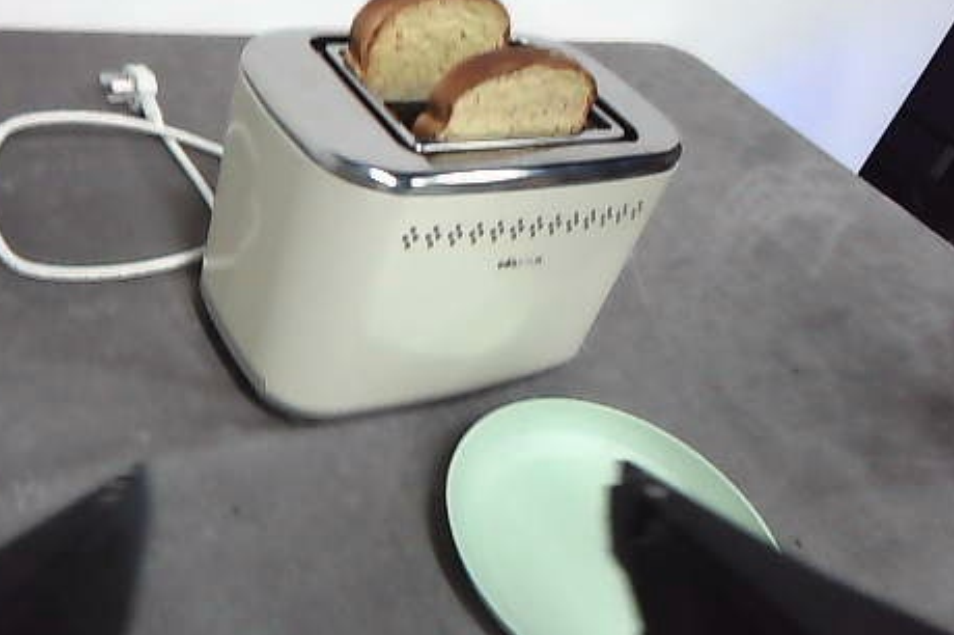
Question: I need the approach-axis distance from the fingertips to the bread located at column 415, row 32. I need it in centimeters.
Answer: around 41.3 cm

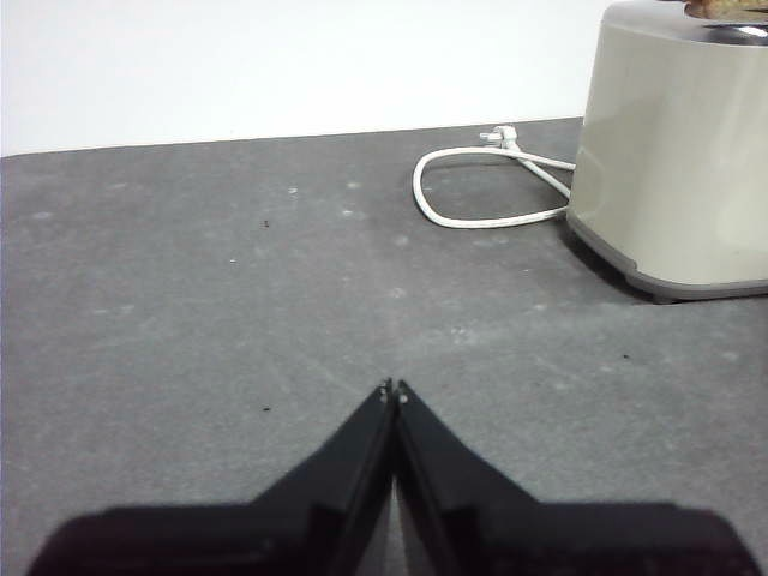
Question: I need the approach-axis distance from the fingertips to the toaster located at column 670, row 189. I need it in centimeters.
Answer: around 22.8 cm

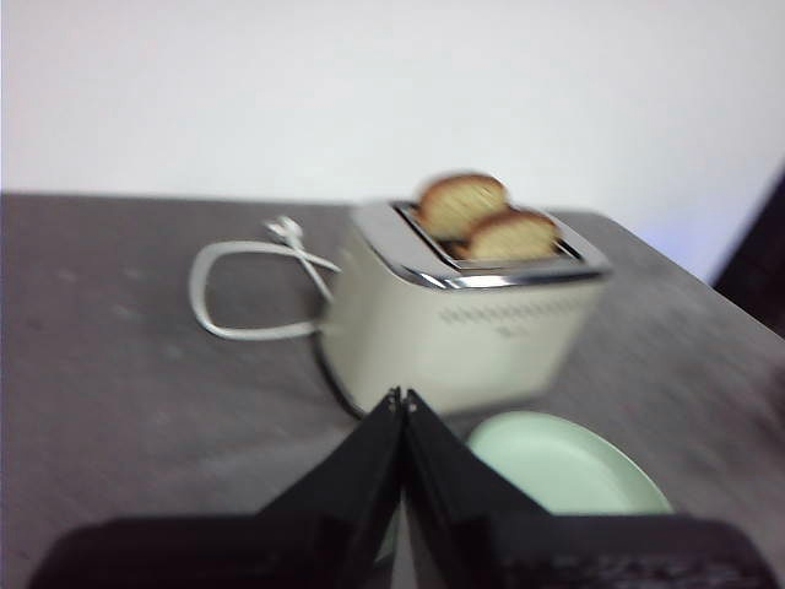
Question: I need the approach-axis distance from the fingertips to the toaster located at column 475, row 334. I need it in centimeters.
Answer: around 31.9 cm

